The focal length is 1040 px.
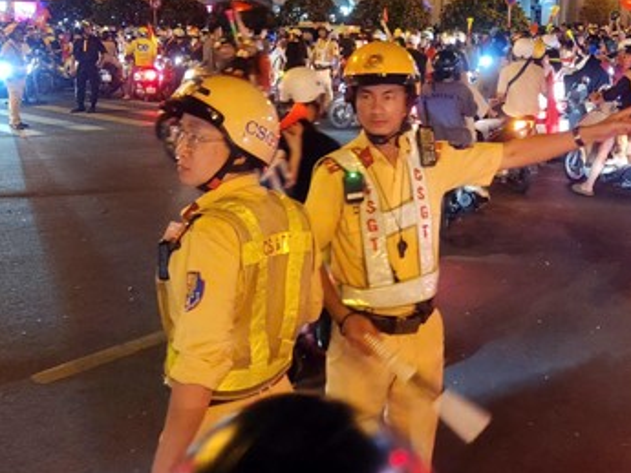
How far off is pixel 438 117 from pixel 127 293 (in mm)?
4125

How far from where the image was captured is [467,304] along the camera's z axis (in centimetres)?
764

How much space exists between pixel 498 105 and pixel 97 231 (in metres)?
6.24

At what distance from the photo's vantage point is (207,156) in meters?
2.63

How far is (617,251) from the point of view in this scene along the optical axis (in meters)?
9.21

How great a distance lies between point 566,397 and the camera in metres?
5.65

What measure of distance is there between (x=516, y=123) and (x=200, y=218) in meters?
10.9

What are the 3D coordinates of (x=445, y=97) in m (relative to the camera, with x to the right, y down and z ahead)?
(1.35, -1.44, 10.70)

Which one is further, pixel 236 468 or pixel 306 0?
pixel 306 0

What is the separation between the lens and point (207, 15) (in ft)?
137

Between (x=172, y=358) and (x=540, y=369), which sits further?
(x=540, y=369)

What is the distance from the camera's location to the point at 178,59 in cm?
2723

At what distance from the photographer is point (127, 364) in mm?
6374

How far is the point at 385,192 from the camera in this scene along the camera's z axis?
3584 millimetres

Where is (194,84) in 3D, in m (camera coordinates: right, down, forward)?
(-0.31, -0.39, 2.69)

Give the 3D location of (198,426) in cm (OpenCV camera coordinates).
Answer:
(-27, 44, 246)

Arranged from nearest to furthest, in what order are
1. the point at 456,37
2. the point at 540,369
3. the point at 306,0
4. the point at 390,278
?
the point at 390,278 < the point at 540,369 < the point at 456,37 < the point at 306,0

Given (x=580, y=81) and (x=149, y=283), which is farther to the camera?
(x=580, y=81)

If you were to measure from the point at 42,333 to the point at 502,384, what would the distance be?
122 inches

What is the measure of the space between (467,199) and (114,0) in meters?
37.5

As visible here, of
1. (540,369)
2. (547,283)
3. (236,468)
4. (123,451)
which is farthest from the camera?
(547,283)

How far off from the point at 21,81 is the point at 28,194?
720 centimetres

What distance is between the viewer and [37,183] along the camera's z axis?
13.0m
